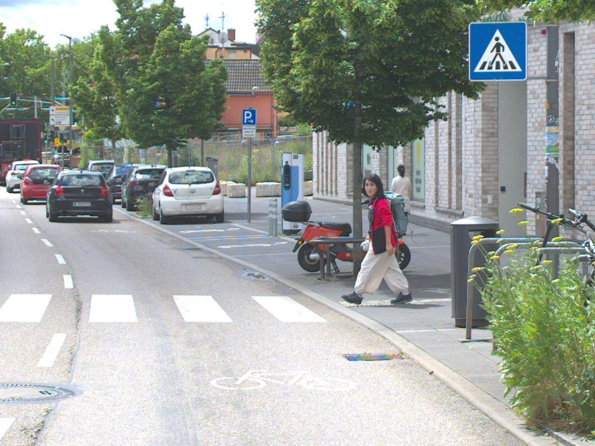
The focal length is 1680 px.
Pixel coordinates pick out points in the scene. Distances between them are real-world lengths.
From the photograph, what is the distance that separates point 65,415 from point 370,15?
1293cm

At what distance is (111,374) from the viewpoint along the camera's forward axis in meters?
13.0

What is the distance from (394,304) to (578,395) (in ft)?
32.1

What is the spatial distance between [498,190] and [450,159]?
18.7ft

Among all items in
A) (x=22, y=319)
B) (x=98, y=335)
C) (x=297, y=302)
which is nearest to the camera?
(x=98, y=335)

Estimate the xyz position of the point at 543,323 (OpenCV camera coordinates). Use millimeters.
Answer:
(1444, 586, 9860)

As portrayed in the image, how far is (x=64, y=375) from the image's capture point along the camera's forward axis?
1286 cm

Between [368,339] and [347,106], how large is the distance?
971cm

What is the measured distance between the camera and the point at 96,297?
20.7m

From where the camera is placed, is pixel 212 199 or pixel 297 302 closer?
pixel 297 302

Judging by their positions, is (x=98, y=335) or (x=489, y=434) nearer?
(x=489, y=434)

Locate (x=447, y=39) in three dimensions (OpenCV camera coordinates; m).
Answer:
(2.06, -2.51, 23.05)

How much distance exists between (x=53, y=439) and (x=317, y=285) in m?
13.1

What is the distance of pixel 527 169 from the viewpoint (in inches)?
1266

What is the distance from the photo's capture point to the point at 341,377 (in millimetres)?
12898

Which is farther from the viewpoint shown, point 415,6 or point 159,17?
point 159,17

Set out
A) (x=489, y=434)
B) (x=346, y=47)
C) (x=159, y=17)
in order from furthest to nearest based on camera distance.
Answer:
(x=159, y=17)
(x=346, y=47)
(x=489, y=434)

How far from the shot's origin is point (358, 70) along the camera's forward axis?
22828 millimetres

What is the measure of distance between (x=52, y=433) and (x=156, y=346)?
517cm

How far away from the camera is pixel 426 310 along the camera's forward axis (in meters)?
18.5

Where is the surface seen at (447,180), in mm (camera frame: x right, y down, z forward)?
(3391, -960, 38067)

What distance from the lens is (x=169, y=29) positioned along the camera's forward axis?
50.3 meters

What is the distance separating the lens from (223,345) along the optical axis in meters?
15.3
